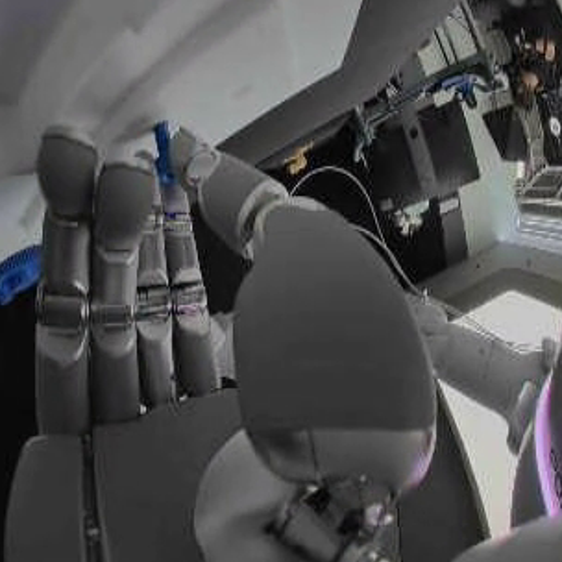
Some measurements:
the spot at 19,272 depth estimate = 5 in
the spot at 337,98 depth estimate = 14 in
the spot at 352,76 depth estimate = 10 in
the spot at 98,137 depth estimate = 3 in
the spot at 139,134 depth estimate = 4 in
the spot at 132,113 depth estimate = 3 in
